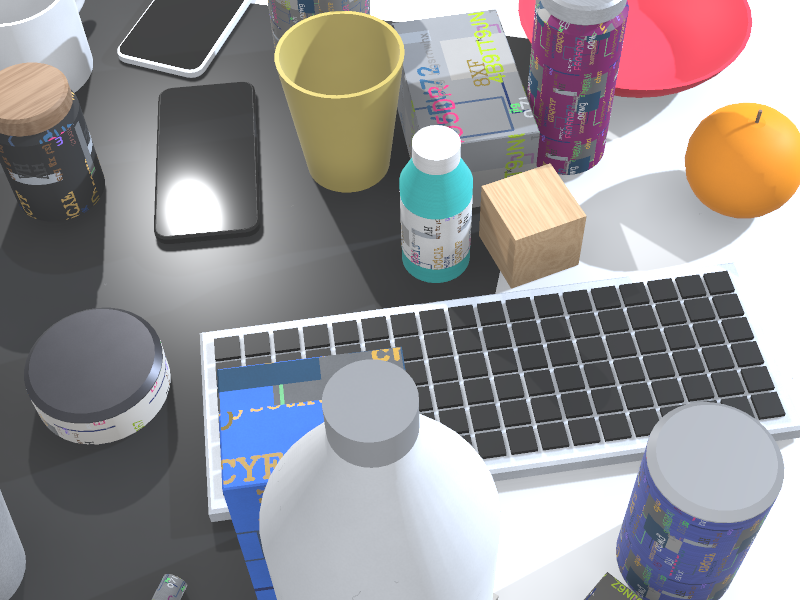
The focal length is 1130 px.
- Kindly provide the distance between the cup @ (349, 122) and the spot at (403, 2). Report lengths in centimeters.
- ~23.9 centimetres
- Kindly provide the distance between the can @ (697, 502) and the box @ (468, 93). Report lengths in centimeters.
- ~35.5 centimetres
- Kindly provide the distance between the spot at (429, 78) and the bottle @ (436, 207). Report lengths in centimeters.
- ~12.8 centimetres
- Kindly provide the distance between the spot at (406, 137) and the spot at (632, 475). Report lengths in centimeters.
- ~30.8 centimetres
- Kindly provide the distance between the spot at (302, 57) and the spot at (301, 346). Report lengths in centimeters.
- ~20.9 centimetres
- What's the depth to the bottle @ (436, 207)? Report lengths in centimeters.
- ~70.3 centimetres
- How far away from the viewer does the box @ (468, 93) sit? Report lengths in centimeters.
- ~77.7 centimetres
